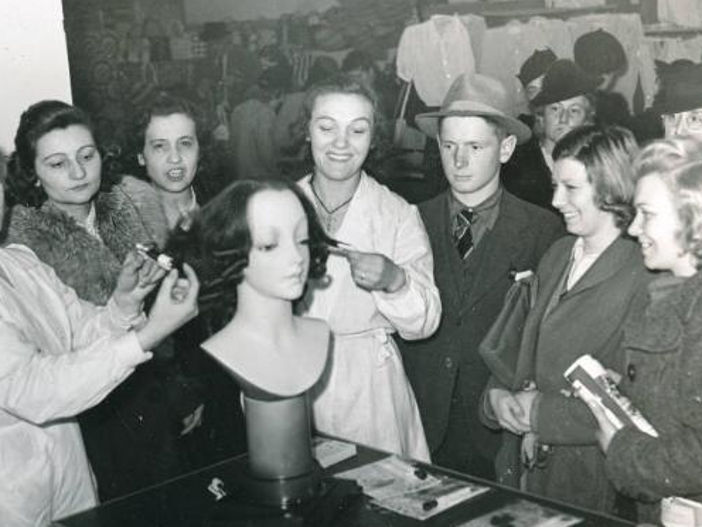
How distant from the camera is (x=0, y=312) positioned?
2.47 metres

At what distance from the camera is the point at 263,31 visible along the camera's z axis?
5356 millimetres

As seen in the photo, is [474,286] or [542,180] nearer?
[474,286]

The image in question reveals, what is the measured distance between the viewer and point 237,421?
3456 millimetres

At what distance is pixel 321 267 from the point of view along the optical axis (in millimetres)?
2651

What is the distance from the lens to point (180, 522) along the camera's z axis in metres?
2.15

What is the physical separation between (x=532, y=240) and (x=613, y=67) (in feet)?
6.41

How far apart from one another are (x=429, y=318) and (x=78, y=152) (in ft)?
4.68

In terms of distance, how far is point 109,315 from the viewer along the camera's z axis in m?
2.88

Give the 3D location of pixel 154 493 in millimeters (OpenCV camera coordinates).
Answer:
(-562, 660, 2342)

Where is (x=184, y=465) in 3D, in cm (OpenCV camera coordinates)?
(-68, 82, 334)

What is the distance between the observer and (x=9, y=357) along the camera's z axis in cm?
235

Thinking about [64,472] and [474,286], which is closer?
[64,472]

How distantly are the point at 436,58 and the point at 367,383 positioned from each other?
276 centimetres

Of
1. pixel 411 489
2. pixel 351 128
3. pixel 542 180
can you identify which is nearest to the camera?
pixel 411 489

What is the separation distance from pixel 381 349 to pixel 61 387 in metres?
1.14

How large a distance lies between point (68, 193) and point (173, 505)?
1.32 m

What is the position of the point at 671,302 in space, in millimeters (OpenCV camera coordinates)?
(835, 101, 2161)

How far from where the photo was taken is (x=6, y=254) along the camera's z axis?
8.90 ft

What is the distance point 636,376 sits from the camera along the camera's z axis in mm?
2285

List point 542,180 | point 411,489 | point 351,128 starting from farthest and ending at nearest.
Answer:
point 542,180 > point 351,128 > point 411,489

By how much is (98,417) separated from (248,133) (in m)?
2.65

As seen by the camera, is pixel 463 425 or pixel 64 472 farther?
pixel 463 425
